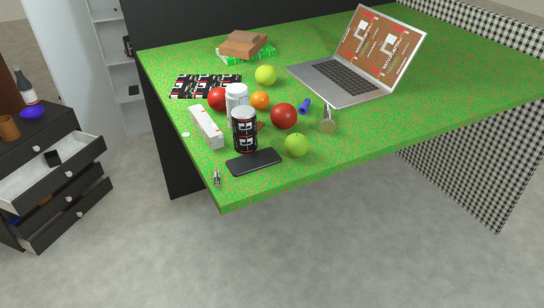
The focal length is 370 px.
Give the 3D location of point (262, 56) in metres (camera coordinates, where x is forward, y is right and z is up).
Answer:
(1.489, -0.040, 0.389)

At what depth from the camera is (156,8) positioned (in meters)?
1.508

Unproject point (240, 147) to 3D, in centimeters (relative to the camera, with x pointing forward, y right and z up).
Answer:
(100.6, -8.4, 1.8)

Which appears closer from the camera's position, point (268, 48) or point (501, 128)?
point (268, 48)

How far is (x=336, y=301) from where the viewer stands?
5.357ft

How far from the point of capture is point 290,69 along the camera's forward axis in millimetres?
1397

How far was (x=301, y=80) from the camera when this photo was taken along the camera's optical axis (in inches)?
52.38

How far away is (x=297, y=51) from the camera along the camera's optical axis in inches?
61.10

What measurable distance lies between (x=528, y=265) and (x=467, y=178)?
48.3 centimetres

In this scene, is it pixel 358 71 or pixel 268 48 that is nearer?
pixel 358 71

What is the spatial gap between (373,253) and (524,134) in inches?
33.49

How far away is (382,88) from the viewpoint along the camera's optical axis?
127.8 cm

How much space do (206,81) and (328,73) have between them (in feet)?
1.443

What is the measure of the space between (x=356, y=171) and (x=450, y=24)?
94.7 centimetres

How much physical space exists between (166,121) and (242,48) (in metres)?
0.613

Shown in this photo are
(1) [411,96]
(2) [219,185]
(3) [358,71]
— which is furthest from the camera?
(3) [358,71]

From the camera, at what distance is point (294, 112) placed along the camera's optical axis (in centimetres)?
108.0

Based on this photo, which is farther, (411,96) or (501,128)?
(501,128)

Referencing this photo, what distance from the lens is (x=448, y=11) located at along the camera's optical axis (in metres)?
1.779

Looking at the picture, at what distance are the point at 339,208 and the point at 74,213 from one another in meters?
1.409

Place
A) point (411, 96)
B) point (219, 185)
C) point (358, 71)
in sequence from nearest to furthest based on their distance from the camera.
point (219, 185) → point (411, 96) → point (358, 71)

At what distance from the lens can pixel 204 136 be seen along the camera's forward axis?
105.4 cm

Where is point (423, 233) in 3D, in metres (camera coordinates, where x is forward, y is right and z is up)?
(1.917, 0.773, -0.409)
